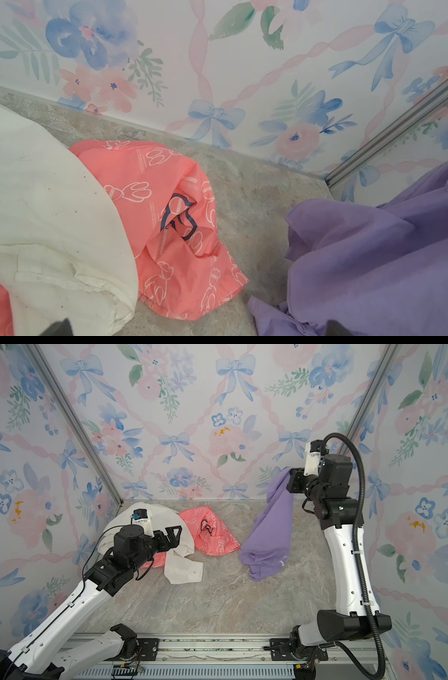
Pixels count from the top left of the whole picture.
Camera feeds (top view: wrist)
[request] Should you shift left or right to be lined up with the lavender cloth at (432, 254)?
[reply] right
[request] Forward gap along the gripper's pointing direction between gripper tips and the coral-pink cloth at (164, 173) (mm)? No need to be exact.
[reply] Approximately 278 millimetres.
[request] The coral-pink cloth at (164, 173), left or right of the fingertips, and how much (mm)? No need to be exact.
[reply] 42 millimetres left, roughly.
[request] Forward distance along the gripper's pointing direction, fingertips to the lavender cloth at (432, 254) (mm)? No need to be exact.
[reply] 152 millimetres in the pointing direction.
